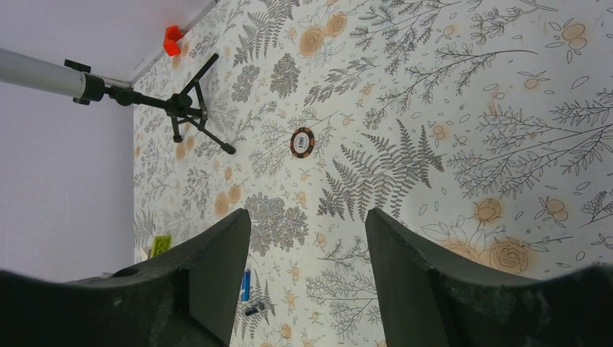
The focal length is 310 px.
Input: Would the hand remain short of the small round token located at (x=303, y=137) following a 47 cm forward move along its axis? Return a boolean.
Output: False
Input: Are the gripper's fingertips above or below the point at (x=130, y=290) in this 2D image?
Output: Above
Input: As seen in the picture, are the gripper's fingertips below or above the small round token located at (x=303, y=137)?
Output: Below
